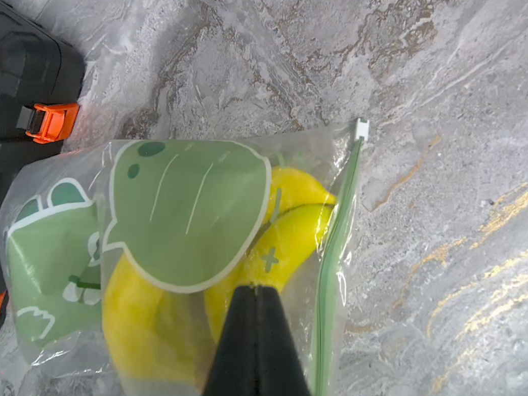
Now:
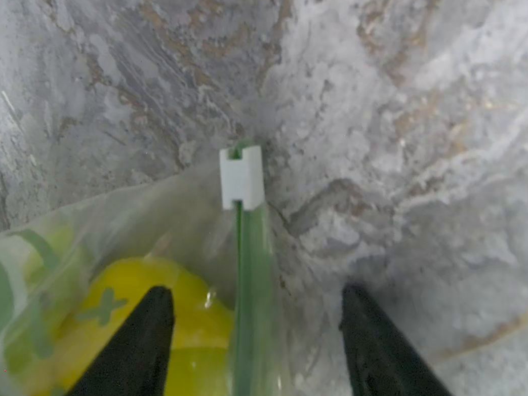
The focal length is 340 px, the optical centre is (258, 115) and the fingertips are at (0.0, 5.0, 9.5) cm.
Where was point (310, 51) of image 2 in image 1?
[351, 72]
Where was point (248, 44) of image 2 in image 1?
[329, 69]
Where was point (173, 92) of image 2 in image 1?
[294, 86]
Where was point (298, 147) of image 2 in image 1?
[344, 106]
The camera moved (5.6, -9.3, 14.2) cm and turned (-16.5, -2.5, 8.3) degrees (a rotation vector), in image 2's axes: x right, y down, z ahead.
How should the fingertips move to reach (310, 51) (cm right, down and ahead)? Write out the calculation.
Match in image 1: (351, 72)
Lens distortion: small
Without the rotation = (351, 72) rotated by (16.5, 2.5, -8.3) degrees = (361, -51)
Disparity in y = -51 - 51 = -102 px
Pixels from centre = -51 - 115 = -166 px
Depth = (focal length * move down - pixels from centre * move ahead) / disparity = (340 * (-9.3) - (-166) * 14.2) / (-102) = (-3162 - (-2357.2)) / (-102) = -804.8 / (-102) = 7.9 cm
Right of the camera = (x - centre x) * depth / focal length = (310 - 258) * 7.9 / 340 = 1.2 cm
Down from the camera = (y - centre y) * depth / focal length = (51 - 115) * 7.9 / 340 = -1.5 cm
From the fingertips = (right, down, depth) - fingertips = (1.2, -1.5, 7.9) - (0.0, 5.0, 9.5) = (1.2, -6.5, -1.6) cm
Between the fingers? no
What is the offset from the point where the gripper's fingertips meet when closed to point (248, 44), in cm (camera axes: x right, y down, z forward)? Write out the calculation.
Match in image 1: (329, 69)
Lens distortion: small
Without the rotation = (329, 69) rotated by (16.5, 2.5, -8.3) degrees = (336, -51)
Disparity in y = -51 - 44 = -95 px
Pixels from centre = -51 - 115 = -166 px
Depth = (focal length * move down - pixels from centre * move ahead) / disparity = (340 * (-9.3) - (-166) * 14.2) / (-95) = (-3162 - (-2357.2)) / (-95) = -804.8 / (-95) = 8.5 cm
Right of the camera ~ -0.2 cm
Down from the camera ~ -1.6 cm
From the fingertips = (right, down, depth) - fingertips = (-0.2, -1.6, 8.5) - (0.0, 5.0, 9.5) = (-0.2, -6.6, -1.0) cm
Between the fingers? no
